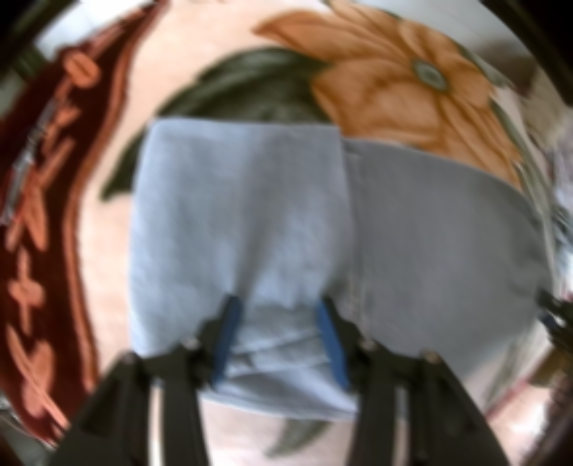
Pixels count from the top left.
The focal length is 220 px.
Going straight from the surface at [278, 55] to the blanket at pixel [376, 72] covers 12.2cm.
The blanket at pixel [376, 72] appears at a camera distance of 18.9cm.
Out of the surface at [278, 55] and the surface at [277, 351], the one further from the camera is the surface at [278, 55].
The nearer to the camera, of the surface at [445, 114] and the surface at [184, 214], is the surface at [184, 214].
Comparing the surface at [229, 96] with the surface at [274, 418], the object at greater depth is the surface at [229, 96].
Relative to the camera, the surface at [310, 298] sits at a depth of 11.8cm.
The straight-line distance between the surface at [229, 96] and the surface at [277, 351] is 21.0cm.
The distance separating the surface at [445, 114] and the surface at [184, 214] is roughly 32.2cm.
